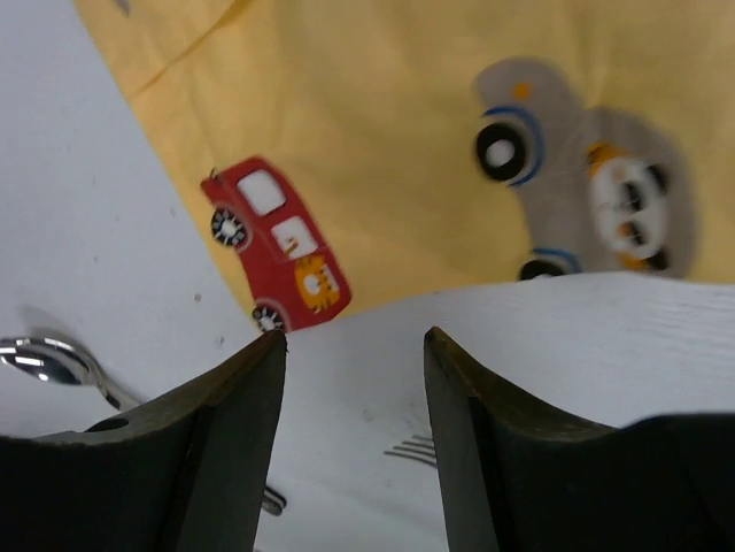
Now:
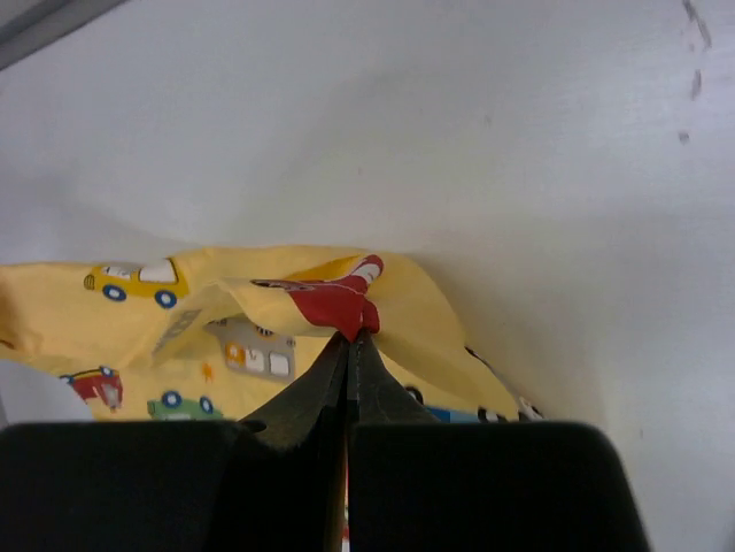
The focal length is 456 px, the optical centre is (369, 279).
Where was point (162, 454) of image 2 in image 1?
on the gripper
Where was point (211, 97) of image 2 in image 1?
out of view
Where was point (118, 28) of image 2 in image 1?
out of view
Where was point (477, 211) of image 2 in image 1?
out of view
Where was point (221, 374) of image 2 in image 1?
out of view
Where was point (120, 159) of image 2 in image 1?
out of view
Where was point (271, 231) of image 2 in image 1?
out of view
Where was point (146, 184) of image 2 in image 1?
out of view
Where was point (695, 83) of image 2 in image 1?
out of view
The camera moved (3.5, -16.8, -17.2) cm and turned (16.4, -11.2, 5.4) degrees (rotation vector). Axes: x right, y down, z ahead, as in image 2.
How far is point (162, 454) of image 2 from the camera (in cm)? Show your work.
Match in image 1: it moves with the camera, so can't triangulate
Estimated depth ≈ 3.2 cm
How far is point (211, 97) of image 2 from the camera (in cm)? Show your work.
Match in image 1: out of view, so can't triangulate
Estimated depth ≈ 33.7 cm
